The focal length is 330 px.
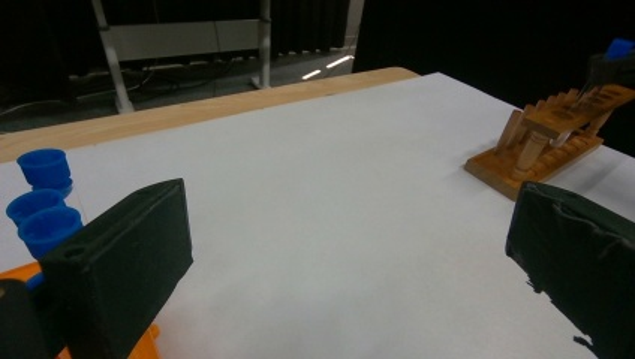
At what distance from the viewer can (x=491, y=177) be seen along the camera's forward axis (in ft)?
1.182

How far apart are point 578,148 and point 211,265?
480 millimetres

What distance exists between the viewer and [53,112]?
4.947ft

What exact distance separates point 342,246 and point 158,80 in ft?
6.459

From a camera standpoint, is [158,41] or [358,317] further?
[158,41]

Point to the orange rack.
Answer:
(141, 349)

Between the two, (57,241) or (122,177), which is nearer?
(57,241)

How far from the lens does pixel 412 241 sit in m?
0.285

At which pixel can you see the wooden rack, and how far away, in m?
[539,141], 0.320 m

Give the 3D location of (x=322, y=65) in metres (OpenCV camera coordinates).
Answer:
(0.038, -0.853, 2.405)

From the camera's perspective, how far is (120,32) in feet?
4.619

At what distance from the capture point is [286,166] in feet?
1.146

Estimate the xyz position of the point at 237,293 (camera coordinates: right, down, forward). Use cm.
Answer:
(-5.6, 7.9, 22.7)

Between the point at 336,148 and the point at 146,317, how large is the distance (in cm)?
33.2

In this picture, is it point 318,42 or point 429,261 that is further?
point 318,42

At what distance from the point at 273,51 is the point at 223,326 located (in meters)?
2.393

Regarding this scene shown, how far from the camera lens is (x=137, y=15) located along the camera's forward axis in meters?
1.599

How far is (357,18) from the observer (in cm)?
267.2

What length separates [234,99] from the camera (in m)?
0.501
